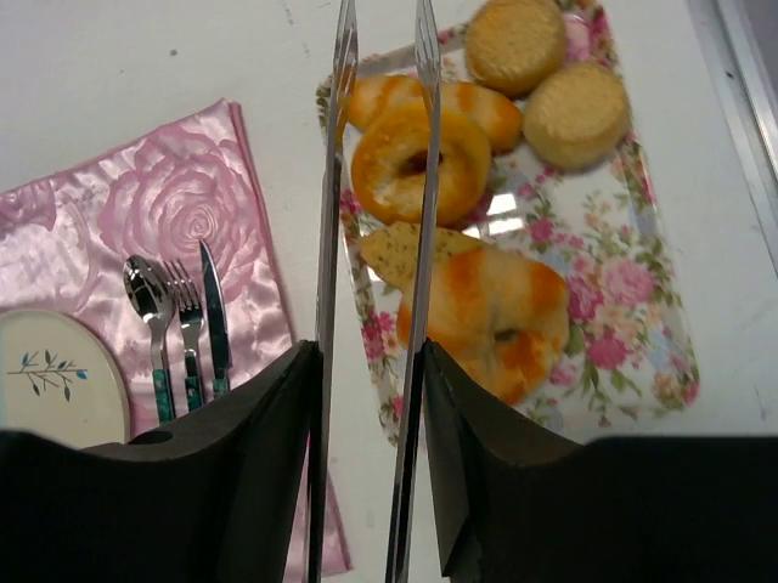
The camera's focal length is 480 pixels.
To drop the floral tray seen at x=632, y=316 out of the shot soonest, which way should the camera pan, right or left?
Answer:
left
Poking the floral tray seen at x=632, y=316 so it moves toward the image's vertical centre line: right or left side?
Answer:
right
